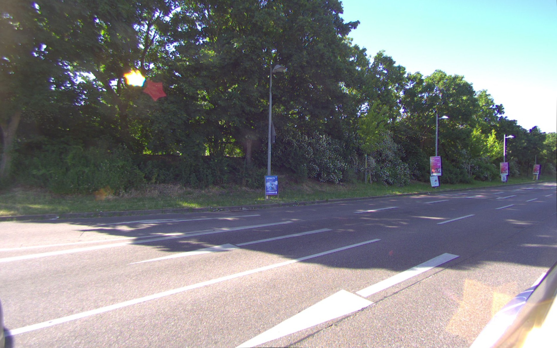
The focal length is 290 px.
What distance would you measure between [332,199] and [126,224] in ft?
32.4

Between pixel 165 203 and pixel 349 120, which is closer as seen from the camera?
pixel 165 203

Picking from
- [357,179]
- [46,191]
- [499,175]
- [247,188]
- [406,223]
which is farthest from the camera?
[499,175]

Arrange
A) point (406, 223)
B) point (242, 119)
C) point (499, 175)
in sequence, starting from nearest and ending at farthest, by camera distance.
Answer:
1. point (406, 223)
2. point (242, 119)
3. point (499, 175)

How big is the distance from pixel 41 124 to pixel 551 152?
248 ft

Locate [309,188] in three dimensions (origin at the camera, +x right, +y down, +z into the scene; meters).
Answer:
(2.21, 1.06, 18.24)

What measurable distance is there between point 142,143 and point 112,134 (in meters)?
2.16

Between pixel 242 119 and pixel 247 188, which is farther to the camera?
pixel 247 188

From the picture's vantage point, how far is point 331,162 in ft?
65.8

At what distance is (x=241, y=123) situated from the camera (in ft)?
48.4

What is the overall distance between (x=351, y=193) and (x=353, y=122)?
396 inches

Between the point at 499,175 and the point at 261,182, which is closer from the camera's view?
the point at 261,182

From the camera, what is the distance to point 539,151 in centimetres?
4822

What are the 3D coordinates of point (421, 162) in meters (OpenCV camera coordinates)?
(14.78, -0.79, 29.12)

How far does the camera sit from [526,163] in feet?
198

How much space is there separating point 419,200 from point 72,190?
1630 cm

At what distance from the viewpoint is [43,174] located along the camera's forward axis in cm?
1129

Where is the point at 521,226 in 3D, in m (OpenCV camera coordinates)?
(6.85, 1.51, 7.99)

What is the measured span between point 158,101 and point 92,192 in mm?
4497

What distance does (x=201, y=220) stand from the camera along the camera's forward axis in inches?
348

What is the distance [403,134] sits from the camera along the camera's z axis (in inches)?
1141

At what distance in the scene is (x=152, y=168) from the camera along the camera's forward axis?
13.6 m

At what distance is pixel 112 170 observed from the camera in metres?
12.3
